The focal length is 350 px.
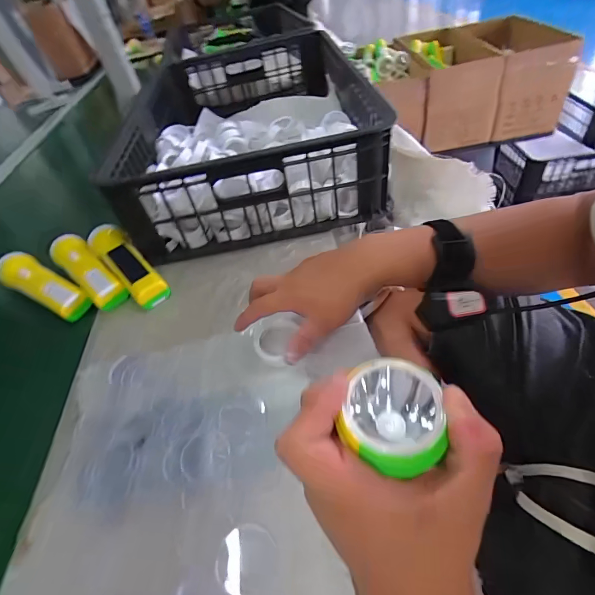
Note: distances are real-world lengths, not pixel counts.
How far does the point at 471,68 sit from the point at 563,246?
2.633ft

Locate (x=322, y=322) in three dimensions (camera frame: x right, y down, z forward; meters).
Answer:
(0.023, 0.023, 0.324)

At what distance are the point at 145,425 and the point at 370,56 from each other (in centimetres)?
119.2

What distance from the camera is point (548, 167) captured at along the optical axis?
3.866ft

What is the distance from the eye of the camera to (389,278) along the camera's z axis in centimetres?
32.0

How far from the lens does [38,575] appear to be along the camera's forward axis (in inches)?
10.47

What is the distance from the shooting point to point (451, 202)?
60.8 cm

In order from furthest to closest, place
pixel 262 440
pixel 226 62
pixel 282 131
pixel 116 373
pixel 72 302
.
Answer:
pixel 226 62 > pixel 282 131 > pixel 72 302 > pixel 116 373 > pixel 262 440

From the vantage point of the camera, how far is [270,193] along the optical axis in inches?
18.22

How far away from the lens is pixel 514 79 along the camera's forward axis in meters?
0.93

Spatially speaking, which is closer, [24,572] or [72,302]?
[24,572]

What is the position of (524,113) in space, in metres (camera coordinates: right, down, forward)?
(0.642, -0.521, 0.998)

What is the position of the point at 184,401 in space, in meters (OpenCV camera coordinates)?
(-0.113, 0.104, 0.353)

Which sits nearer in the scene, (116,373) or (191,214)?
(116,373)

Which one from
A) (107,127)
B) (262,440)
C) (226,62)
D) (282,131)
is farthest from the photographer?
(107,127)

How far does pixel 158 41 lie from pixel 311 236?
72.31 inches

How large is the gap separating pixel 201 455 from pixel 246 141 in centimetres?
56.1

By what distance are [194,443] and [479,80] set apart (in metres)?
1.08

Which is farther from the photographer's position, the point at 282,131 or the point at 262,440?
the point at 282,131

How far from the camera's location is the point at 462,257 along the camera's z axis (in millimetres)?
325

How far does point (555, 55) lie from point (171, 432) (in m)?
1.22

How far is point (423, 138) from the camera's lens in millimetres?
1030

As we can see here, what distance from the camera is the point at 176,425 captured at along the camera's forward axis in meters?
0.34
